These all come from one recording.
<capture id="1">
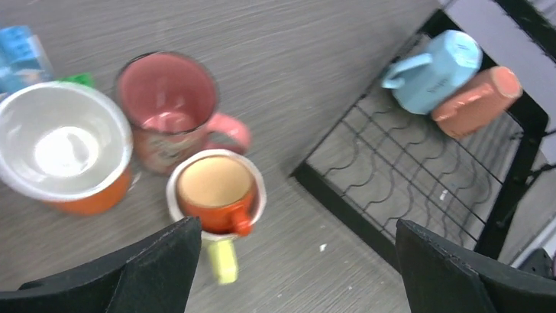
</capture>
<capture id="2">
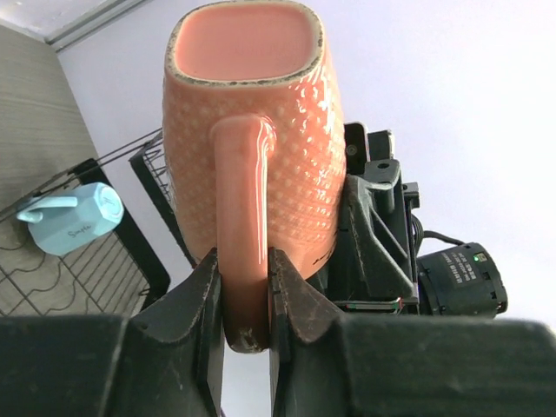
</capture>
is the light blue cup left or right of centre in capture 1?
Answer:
right
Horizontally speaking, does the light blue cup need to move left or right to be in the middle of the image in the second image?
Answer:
right
